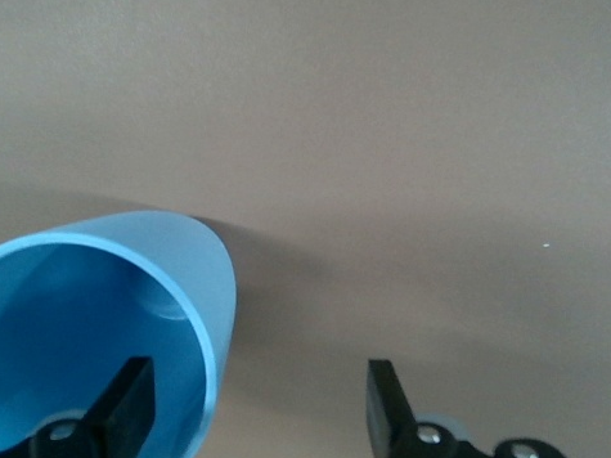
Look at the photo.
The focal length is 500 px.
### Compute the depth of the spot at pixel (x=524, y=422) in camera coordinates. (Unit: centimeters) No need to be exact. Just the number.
25

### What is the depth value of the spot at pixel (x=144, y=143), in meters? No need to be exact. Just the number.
0.23

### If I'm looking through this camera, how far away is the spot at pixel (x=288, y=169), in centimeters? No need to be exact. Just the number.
23

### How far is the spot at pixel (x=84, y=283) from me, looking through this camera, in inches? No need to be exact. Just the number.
8

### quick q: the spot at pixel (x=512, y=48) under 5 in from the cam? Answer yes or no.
no

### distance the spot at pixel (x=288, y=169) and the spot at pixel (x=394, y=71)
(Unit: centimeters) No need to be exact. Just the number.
6

